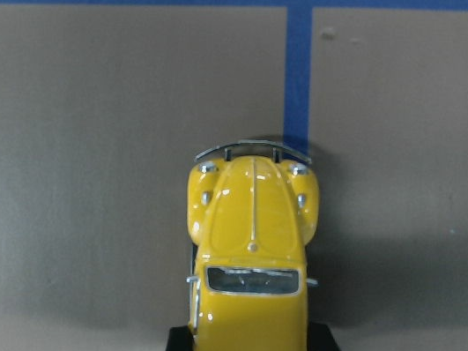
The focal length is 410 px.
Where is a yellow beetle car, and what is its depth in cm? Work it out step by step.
Pixel: (253, 202)
Endpoints: (189, 278), (307, 278)
Apparent size = 307 − 189 = 118 px
Physical size ≈ 4.0 cm
Distance from the camera = focal length × physical size ÷ apparent size = 410 × 4.0 ÷ 118 = 13.9 cm
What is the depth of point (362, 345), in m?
0.17
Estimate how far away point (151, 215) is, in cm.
16.7
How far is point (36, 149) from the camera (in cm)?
16.5
